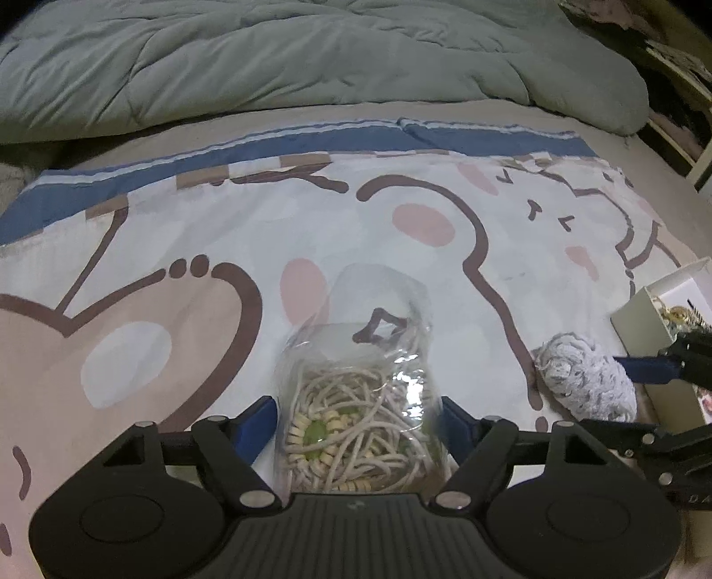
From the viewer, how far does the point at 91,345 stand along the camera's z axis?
153 millimetres

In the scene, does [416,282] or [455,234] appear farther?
[455,234]

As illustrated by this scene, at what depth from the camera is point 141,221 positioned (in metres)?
0.189

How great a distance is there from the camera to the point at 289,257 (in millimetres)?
197

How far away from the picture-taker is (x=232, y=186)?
211mm

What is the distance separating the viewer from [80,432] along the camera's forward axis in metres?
0.129

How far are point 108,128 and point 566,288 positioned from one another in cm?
50.2

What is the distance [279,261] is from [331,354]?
3.59 inches

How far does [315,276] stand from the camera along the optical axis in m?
0.194

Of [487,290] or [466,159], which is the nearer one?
[487,290]

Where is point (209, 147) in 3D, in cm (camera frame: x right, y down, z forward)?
(-14.3, -17.2, 26.9)

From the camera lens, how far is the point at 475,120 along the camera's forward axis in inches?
15.61

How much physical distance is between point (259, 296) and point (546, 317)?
0.197m

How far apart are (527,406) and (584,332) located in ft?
0.323

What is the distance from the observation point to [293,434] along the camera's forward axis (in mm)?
117

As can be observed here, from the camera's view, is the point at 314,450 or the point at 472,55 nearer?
the point at 314,450

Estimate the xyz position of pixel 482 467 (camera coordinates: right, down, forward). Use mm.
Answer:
(31, 35, 72)

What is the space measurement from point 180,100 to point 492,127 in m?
0.414

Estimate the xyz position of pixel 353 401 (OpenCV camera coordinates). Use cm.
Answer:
(-0.1, 2.8, 11.7)

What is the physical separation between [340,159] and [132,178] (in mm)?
177

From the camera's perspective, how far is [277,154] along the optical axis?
0.817 ft

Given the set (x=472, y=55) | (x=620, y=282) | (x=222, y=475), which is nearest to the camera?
(x=222, y=475)

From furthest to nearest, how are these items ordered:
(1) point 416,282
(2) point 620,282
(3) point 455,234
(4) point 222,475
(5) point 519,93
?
(5) point 519,93 > (2) point 620,282 > (3) point 455,234 > (1) point 416,282 > (4) point 222,475
